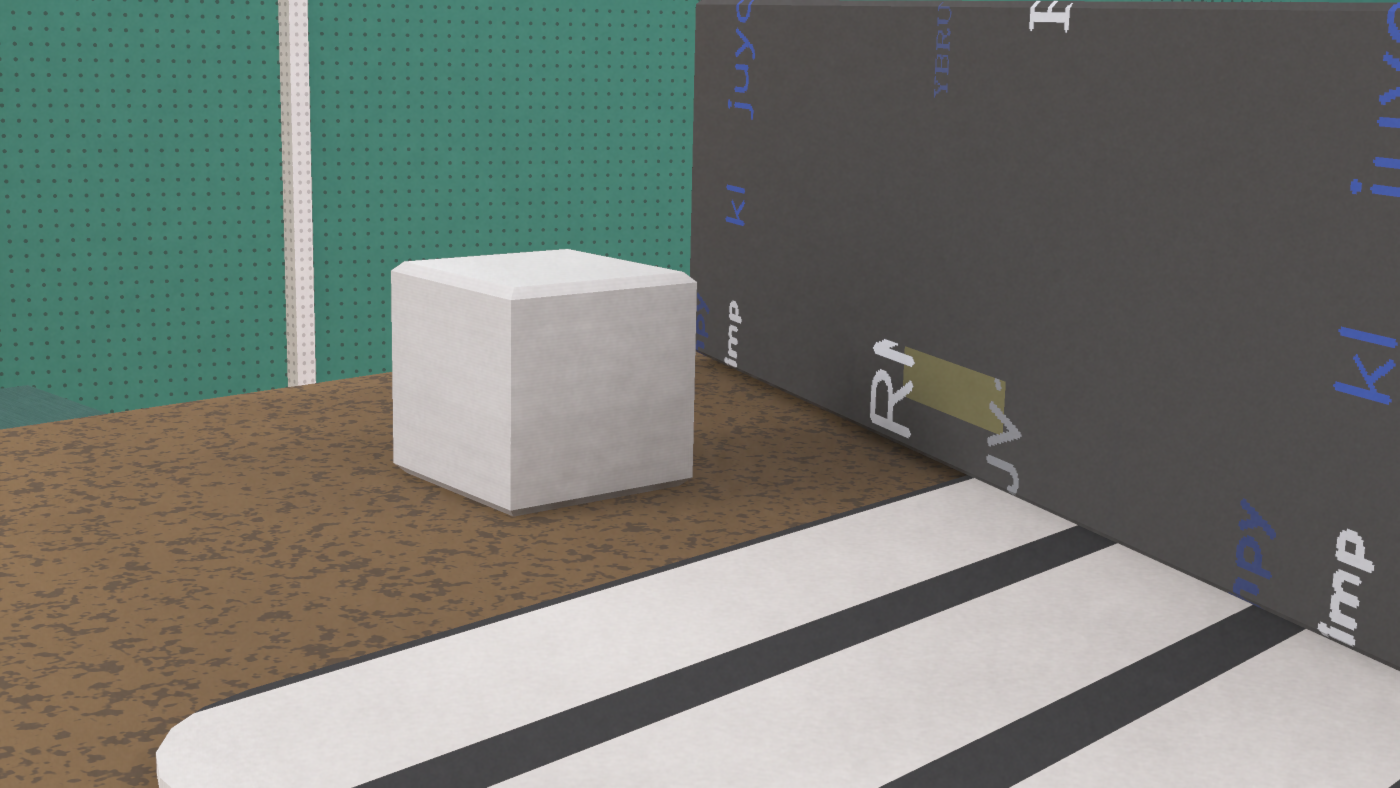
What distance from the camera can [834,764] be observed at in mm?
145

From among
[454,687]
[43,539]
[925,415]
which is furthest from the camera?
[925,415]

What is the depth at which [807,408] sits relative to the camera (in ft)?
0.93

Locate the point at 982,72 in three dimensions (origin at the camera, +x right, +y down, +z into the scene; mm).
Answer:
(36, -41, 227)

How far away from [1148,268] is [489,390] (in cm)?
7.9

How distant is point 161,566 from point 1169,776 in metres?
0.11

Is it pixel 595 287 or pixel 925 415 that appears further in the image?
pixel 925 415

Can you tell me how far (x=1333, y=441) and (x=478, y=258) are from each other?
0.11m

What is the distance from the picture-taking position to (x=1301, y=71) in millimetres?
175

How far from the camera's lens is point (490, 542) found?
20.9cm

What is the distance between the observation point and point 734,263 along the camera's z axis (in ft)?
0.99

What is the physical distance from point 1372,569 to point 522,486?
0.10 m

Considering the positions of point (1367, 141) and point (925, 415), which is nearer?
point (1367, 141)

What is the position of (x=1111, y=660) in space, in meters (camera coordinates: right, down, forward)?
(0.039, 0.025, 0.170)

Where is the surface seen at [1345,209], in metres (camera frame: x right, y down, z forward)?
(0.062, -0.018, 0.171)

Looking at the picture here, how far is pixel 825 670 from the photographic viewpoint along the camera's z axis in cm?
16.6

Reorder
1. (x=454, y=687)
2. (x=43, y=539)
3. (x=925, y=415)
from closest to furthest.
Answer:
(x=454, y=687)
(x=43, y=539)
(x=925, y=415)

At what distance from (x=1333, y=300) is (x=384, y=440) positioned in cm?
13.7

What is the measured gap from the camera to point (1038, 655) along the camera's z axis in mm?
171

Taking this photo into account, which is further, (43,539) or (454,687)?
(43,539)

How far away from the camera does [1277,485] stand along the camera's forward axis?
0.18 m

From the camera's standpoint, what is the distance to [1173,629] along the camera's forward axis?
0.588 ft
